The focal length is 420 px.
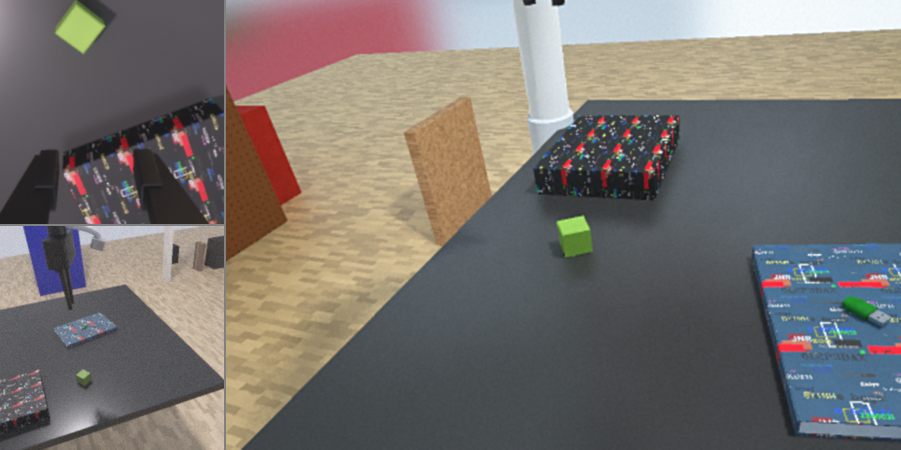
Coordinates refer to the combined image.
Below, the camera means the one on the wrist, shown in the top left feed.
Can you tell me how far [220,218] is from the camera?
47.3 centimetres

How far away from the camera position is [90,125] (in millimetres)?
460

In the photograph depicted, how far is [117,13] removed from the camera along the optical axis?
0.41 meters

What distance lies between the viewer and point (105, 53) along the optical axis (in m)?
0.43

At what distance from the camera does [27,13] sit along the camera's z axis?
15.96 inches
